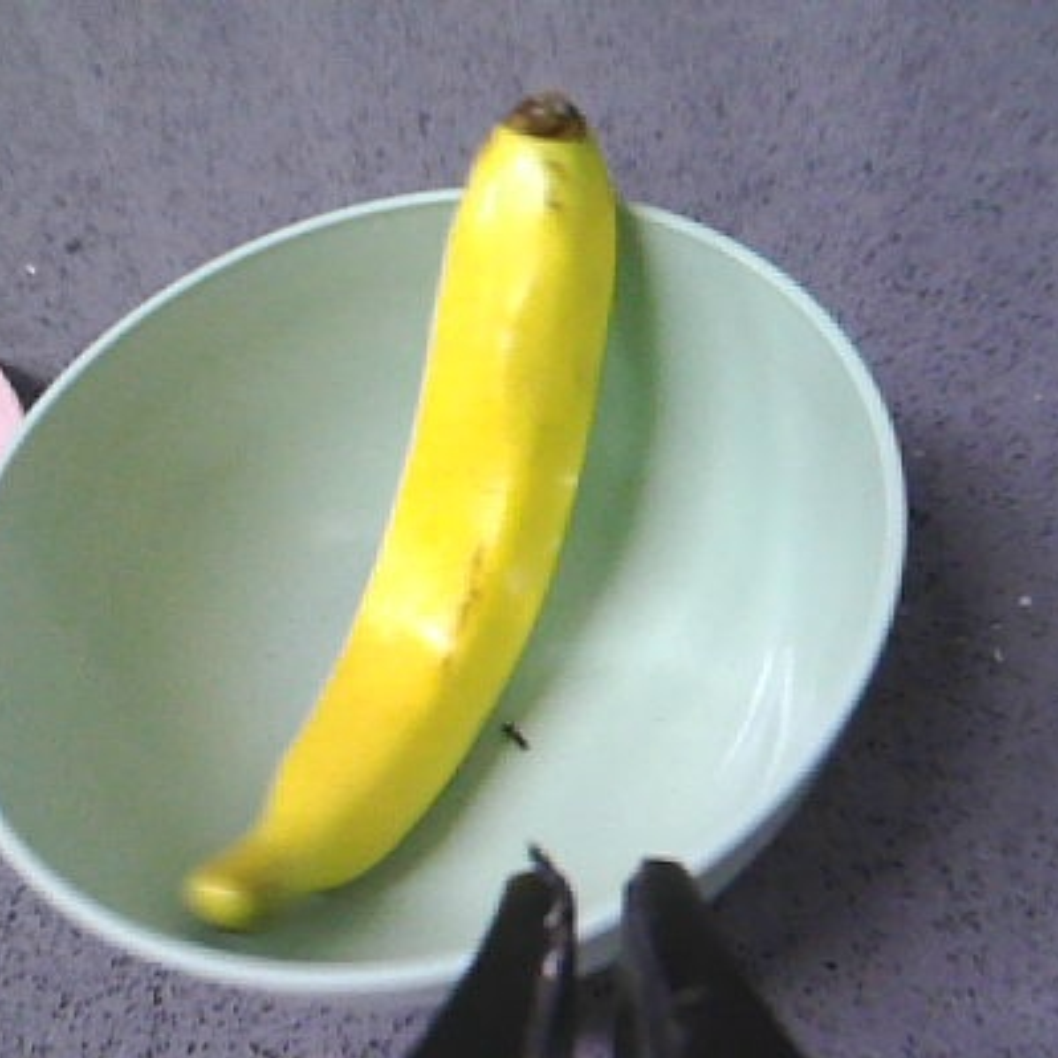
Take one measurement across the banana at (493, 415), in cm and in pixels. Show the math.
Actual span: about 17.8 cm
Edge pixels: (303, 892), (600, 151)
Span in the image = sqrt((600 - 303)^2 + (892 - 151)^2) = 798 px
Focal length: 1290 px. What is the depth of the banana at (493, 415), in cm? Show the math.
Distance from the camera = focal length * actual span / span in the image = 1290 * 17.8 / 798 = 28.8 cm
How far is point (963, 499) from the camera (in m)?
0.363
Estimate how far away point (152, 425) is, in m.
0.321
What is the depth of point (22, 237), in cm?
50.0
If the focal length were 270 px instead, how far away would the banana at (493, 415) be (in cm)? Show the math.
Distance from the camera = focal length * actual span / span in the image = 270 * 17.8 / 798 = 6.0 cm
